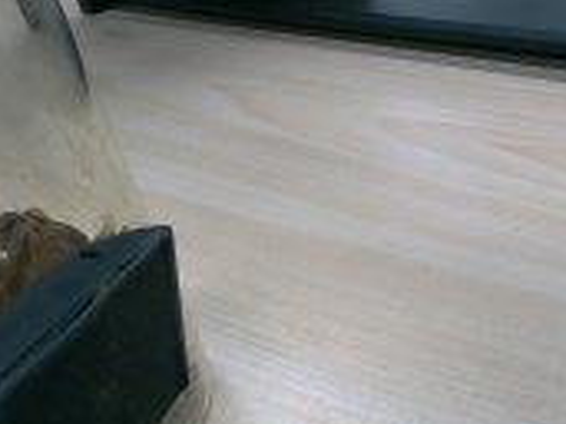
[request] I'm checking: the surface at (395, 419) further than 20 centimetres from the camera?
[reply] No.
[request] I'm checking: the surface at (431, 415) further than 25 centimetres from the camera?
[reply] No.
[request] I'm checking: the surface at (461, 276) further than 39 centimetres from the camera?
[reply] No.
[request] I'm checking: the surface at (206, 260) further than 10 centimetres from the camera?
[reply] Yes.
